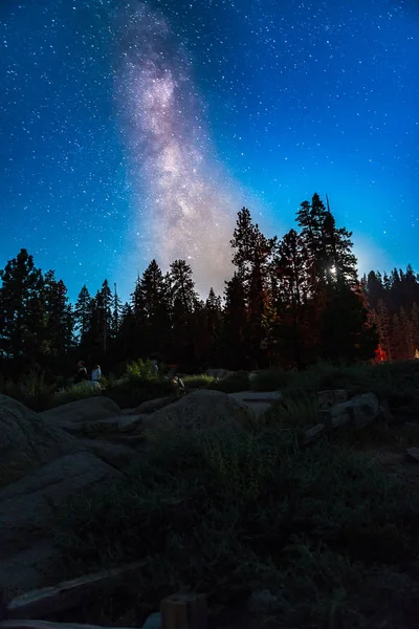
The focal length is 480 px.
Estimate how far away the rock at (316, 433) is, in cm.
632.4
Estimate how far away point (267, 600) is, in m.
2.676
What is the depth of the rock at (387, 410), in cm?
763.7
